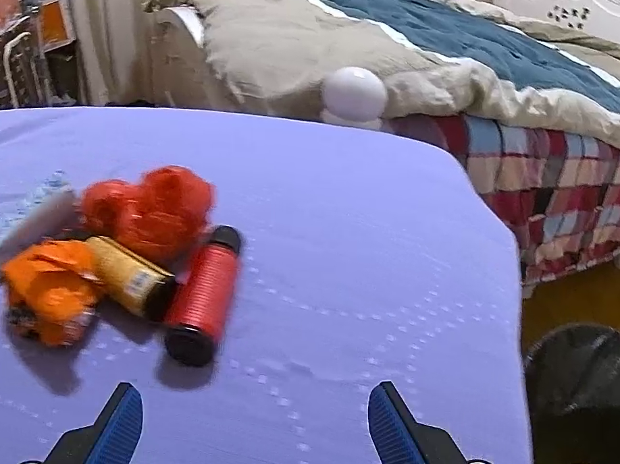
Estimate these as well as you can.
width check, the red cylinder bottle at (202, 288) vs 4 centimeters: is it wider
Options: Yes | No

No

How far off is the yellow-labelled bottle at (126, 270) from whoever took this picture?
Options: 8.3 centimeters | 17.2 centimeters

17.2 centimeters

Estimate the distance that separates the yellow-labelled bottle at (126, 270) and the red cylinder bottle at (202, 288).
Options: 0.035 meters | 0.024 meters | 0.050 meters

0.035 meters

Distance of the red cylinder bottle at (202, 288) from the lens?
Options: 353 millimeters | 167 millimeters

167 millimeters

